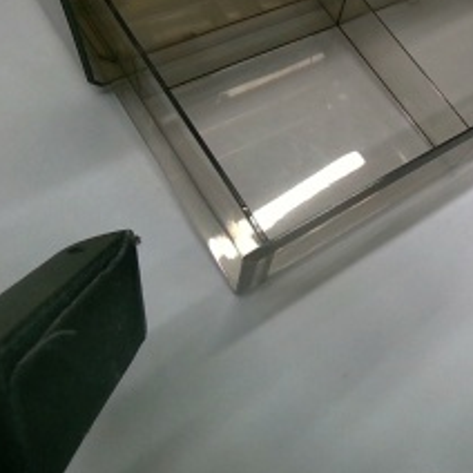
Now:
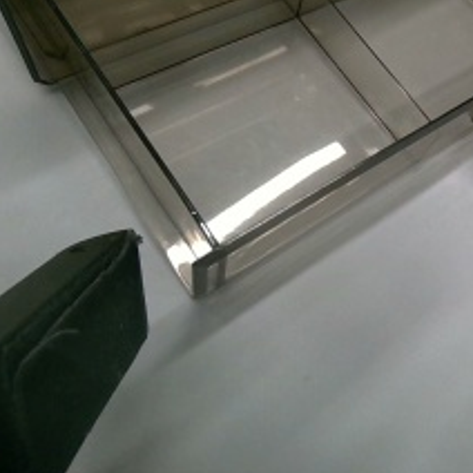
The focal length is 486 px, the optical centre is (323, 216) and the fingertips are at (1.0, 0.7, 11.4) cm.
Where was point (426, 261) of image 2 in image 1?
[461, 264]
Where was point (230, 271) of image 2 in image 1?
[275, 266]
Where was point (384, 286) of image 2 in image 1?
[419, 288]
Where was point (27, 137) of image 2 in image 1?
[81, 135]
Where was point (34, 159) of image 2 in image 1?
[86, 157]
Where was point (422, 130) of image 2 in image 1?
[460, 137]
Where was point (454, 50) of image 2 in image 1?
out of view
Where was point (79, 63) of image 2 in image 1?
[133, 65]
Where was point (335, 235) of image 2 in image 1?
[373, 236]
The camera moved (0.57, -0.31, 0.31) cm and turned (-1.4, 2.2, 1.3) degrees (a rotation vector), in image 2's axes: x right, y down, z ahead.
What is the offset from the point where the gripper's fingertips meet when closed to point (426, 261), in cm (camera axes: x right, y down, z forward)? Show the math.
Match in image 1: (461, 264)
Lens distortion: small
Without the rotation = (461, 264) rotated by (1.4, -2.2, -1.3) degrees = (442, 249)
Disparity in x = 442 - 426 = 16 px
Pixels from centre = 442 - 323 = 119 px
Depth = (focal length * move right - pixels from centre * move ahead) / disparity = (486 * 0.57 - 119 * 0.31) / 16 = (277.02 - 36.89) / 16 = 240.13 / 16 = 15.0 cm
Right of the camera = (x - centre x) * depth / focal length = (426 - 323) * 15.0 / 486 = 3.2 cm
Down from the camera = (y - centre y) * depth / focal length = (261 - 216) * 15.0 / 486 = 1.4 cm
From the fingertips = (right, down, depth) - fingertips = (3.2, 1.4, 15.0) - (1.0, 0.7, 11.4) = (2.2, 0.7, 3.6) cm
Would closing now pinch that exact spot? no
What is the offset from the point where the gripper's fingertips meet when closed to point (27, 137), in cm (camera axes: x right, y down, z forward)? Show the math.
Match in image 1: (81, 135)
Lens distortion: small
Without the rotation = (81, 135) rotated by (1.4, -2.2, -1.3) degrees = (54, 127)
Disparity in x = 54 - 27 = 27 px
Pixels from centre = 54 - 323 = -269 px
Depth = (focal length * move right - pixels from centre * move ahead) / disparity = (486 * 0.57 - (-269) * 0.31) / 27 = (277.02 - (-83.39)) / 27 = 360.41 / 27 = 13.3 cm
Right of the camera = (x - centre x) * depth / focal length = (27 - 323) * 13.3 / 486 = -8.1 cm
Down from the camera = (y - centre y) * depth / focal length = (137 - 216) * 13.3 / 486 = -2.2 cm
From the fingertips = (right, down, depth) - fingertips = (-8.1, -2.2, 13.3) - (1.0, 0.7, 11.4) = (-9.1, -2.9, 1.9) cm
Would closing now pinch that exact spot? no
